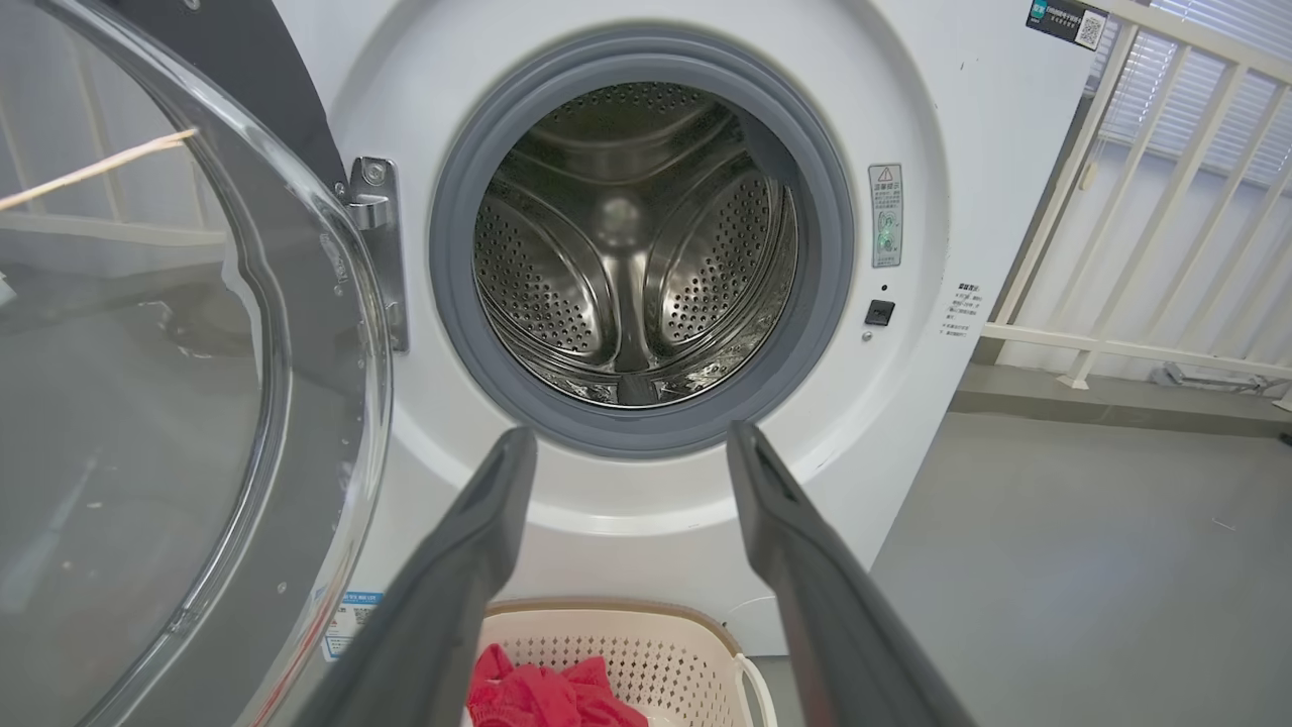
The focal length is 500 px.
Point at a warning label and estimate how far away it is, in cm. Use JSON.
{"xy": [885, 215], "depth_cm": 36.5}
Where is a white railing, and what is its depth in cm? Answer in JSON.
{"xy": [1131, 251], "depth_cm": 121.1}
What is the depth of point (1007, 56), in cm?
31.1
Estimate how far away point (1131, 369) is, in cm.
139.1
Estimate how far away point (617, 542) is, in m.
0.45
